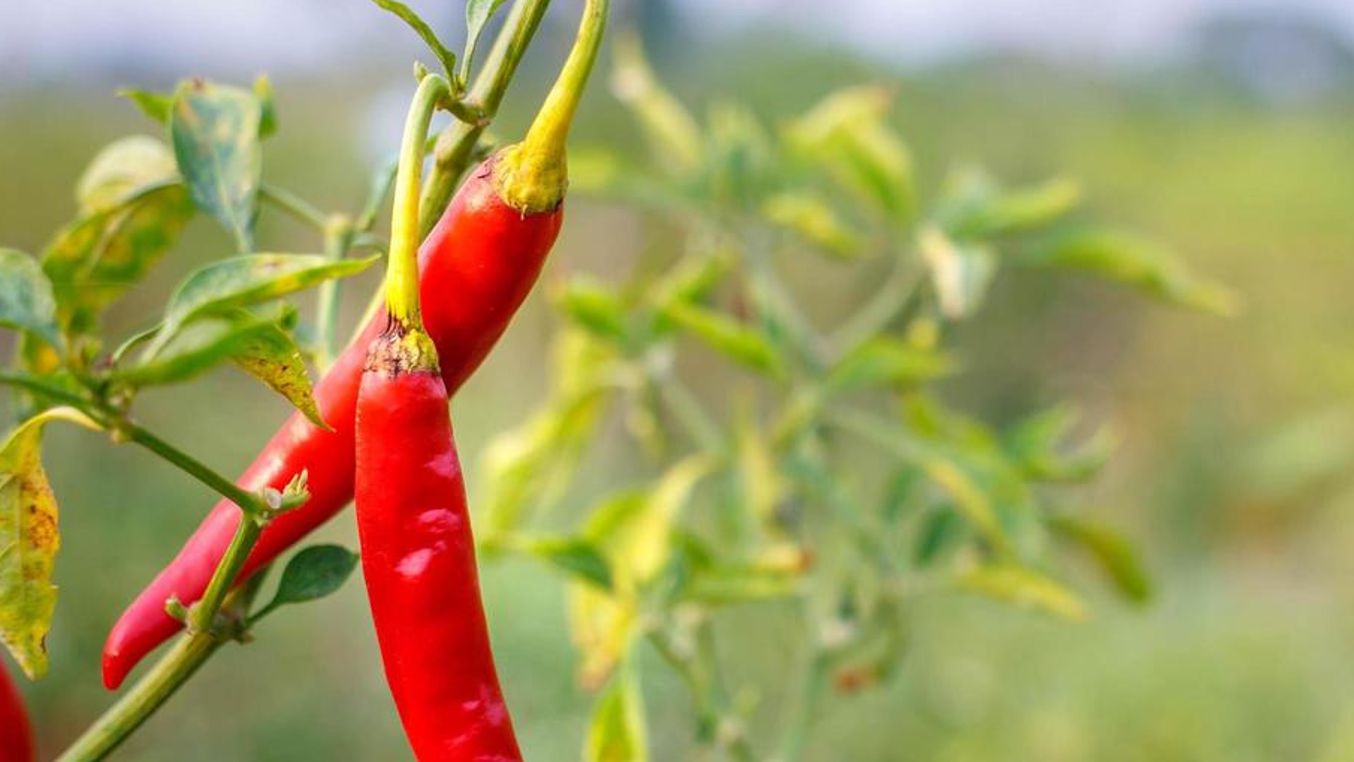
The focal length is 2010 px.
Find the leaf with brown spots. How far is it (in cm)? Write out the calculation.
Location: (8, 541)
Edge pixels: (8, 434), (24, 671)
Apparent size = √((24 - 8)² + (671 - 434)²) = 238 px
Actual size ≈ 3.3 cm
Distance from the camera = focal length · actual size / apparent size = 2010 · 3.3 / 238 = 27.9 cm
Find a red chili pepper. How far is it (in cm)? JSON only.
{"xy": [447, 583], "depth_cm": 27.8}
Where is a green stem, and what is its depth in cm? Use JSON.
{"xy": [565, 93], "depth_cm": 26.5}
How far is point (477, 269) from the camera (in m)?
0.279
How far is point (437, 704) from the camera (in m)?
0.288
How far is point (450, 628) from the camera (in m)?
0.282
